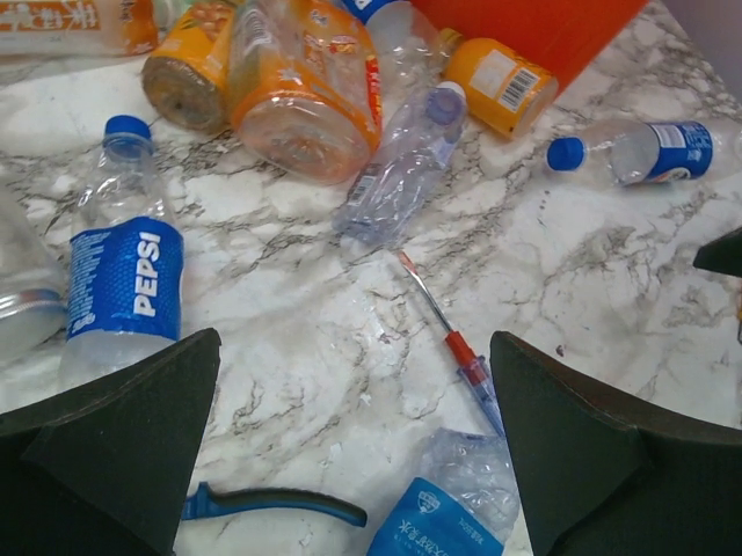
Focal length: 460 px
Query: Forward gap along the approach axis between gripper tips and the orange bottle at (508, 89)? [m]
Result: 0.296
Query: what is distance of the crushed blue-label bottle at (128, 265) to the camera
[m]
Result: 0.259
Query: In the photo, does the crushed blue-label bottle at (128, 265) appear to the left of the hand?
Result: yes
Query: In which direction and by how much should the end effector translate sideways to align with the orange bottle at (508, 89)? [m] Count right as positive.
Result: +0.122
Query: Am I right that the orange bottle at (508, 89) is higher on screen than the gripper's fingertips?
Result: yes
